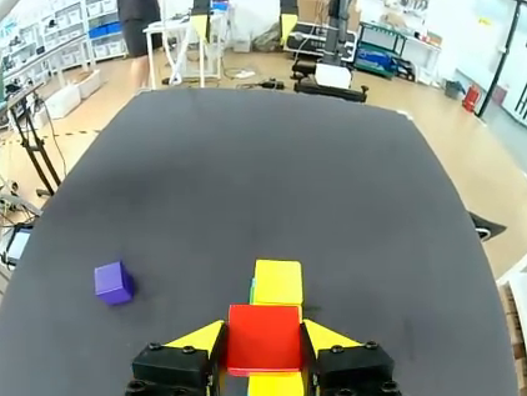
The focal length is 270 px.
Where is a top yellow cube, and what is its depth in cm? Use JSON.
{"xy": [277, 277], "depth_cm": 16.8}
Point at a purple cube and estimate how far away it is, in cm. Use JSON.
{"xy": [113, 281], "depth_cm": 21.3}
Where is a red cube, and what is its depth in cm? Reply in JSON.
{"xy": [262, 331], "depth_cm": 10.9}
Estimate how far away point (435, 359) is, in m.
0.213
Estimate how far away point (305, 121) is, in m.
0.461
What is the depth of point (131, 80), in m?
2.508
